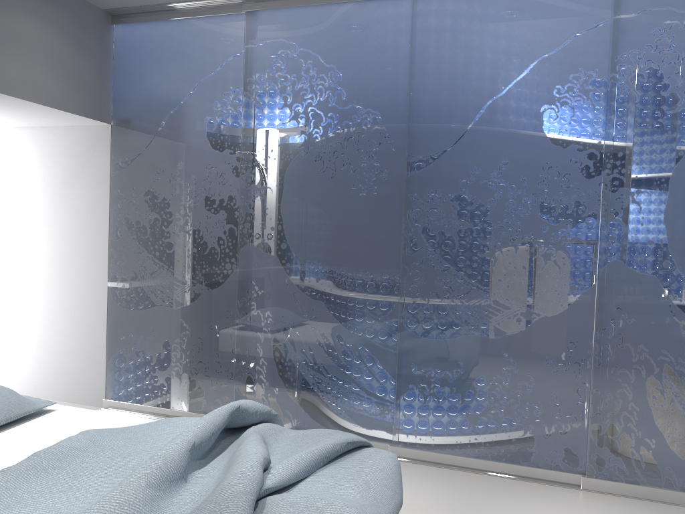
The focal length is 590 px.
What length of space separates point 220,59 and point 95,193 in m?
1.32

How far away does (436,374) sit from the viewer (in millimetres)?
3387

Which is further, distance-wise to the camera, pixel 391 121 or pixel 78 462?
pixel 391 121

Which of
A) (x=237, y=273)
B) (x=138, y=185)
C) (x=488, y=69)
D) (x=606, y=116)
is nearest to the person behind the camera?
(x=606, y=116)

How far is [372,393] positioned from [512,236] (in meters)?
1.23

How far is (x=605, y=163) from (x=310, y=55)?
1803 millimetres

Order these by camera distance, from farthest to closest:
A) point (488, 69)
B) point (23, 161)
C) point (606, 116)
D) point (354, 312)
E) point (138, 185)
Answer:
point (23, 161) > point (138, 185) > point (354, 312) > point (488, 69) > point (606, 116)

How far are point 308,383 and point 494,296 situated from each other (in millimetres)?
1252

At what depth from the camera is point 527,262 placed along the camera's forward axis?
3214 mm

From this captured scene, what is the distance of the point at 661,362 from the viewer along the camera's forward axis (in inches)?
118

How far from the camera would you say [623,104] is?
9.92 feet

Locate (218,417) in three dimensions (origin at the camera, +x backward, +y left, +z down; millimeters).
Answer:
(-2267, 474, 612)

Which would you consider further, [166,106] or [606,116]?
[166,106]

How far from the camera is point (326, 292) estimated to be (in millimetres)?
3613

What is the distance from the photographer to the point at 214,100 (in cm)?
385

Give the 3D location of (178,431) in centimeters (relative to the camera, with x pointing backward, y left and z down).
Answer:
(-248, 69, 73)

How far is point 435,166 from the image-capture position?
132 inches

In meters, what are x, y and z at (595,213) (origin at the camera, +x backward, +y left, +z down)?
(-3.10, -1.32, -0.23)

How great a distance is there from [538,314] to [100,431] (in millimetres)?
2222

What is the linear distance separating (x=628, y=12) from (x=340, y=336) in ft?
7.64

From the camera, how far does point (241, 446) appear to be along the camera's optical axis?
2.10 metres

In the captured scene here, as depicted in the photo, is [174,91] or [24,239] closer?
[174,91]

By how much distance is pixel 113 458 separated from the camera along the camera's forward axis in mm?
2169
